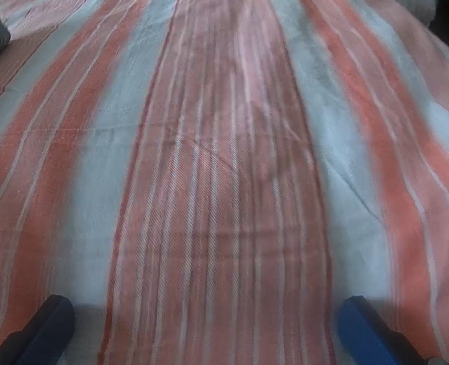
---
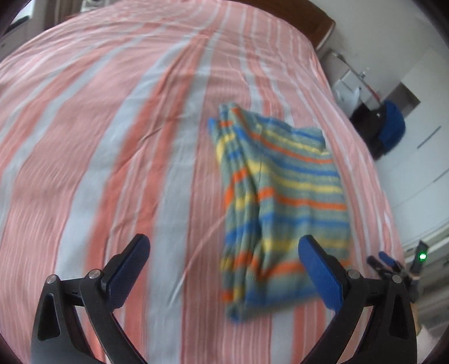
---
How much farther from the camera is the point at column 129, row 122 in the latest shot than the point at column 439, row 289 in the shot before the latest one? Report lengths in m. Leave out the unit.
0.081

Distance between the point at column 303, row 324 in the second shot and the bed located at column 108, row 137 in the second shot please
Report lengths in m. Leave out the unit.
0.285

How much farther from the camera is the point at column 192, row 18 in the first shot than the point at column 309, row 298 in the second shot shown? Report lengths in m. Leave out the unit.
0.080

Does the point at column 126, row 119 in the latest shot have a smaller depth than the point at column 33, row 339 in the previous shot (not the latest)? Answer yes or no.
no

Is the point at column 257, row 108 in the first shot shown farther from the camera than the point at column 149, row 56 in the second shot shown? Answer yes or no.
no

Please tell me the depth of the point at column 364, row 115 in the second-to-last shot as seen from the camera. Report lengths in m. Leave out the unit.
0.149

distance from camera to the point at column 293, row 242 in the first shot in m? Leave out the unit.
0.108

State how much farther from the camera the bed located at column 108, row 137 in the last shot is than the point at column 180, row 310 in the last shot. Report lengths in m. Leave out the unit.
0.045

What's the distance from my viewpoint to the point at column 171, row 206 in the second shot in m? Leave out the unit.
0.149

